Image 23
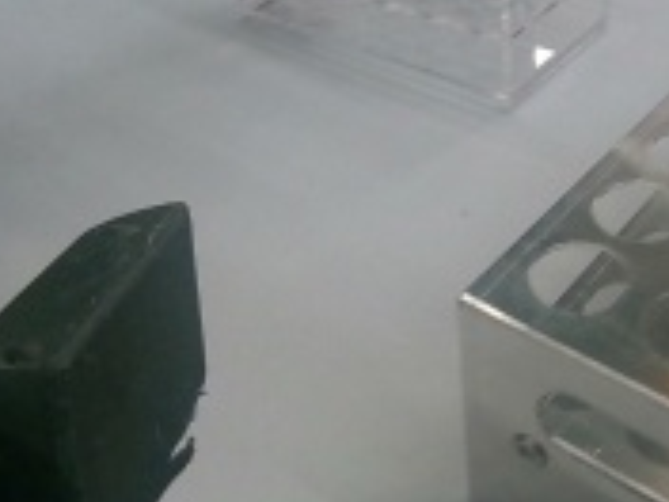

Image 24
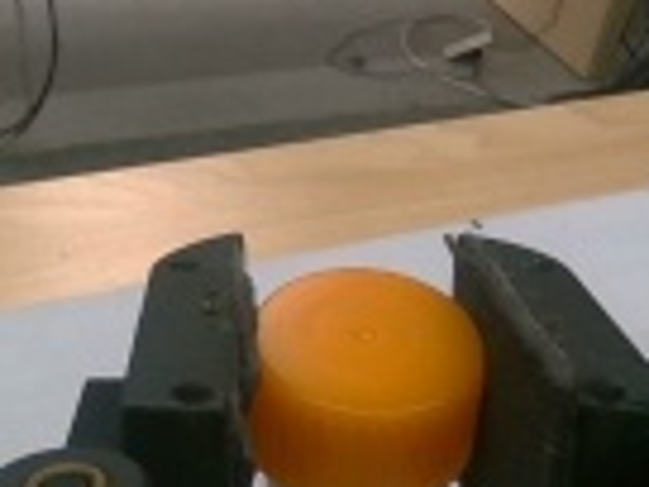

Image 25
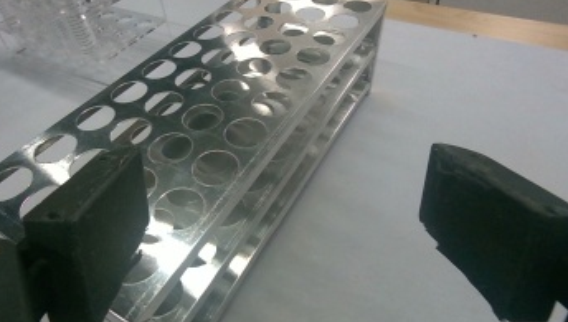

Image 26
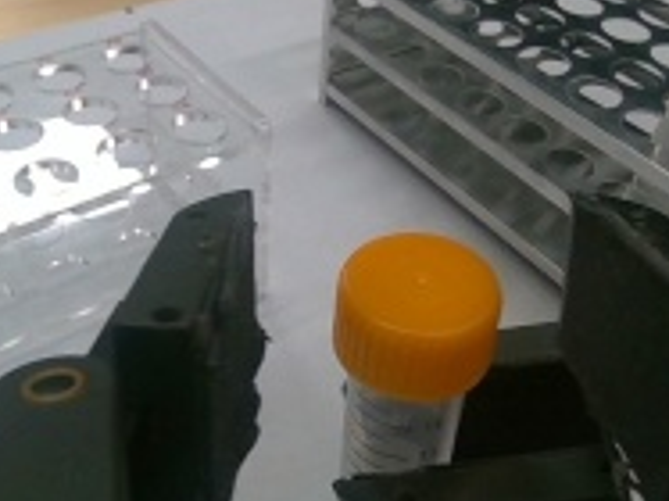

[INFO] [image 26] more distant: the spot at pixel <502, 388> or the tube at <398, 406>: spot at pixel <502, 388>
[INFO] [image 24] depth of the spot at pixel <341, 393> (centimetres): 9.3
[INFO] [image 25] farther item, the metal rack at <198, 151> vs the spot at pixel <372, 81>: spot at pixel <372, 81>
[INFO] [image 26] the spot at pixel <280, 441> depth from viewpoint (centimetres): 24.0
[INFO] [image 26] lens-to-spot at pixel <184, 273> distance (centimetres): 8.8
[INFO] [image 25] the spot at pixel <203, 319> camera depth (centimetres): 16.0
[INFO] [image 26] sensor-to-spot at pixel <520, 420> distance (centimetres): 12.8
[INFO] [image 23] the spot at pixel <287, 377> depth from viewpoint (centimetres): 24.0
